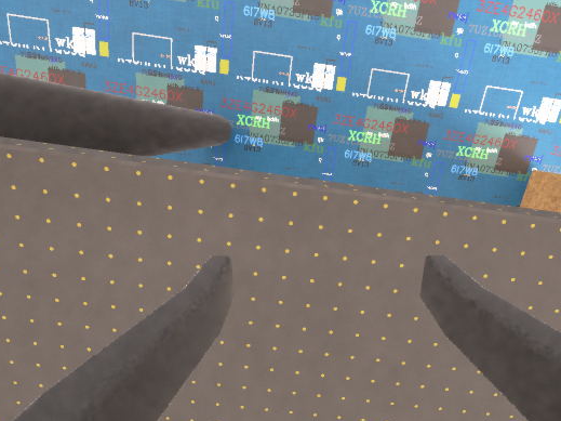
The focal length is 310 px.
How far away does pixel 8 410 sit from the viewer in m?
0.22

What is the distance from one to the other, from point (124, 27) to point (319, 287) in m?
1.04

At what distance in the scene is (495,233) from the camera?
0.17 m

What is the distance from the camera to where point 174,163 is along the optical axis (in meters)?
0.18

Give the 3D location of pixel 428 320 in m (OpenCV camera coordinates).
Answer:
(0.094, 0.070, 0.185)

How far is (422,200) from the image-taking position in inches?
6.65

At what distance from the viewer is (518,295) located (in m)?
0.18

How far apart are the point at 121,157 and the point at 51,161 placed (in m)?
0.03

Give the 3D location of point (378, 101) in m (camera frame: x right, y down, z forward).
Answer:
(0.298, -0.328, 0.921)

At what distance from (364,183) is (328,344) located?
2.772 ft

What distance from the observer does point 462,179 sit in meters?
0.96

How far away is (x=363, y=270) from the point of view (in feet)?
0.59

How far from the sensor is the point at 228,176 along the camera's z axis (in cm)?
17.2

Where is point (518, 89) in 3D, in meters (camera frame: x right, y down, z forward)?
(0.710, -0.361, 0.883)

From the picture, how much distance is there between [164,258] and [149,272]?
1.4cm

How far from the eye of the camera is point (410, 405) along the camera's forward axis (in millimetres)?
202

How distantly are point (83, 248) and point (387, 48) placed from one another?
0.95 m

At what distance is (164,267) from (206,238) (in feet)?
0.11
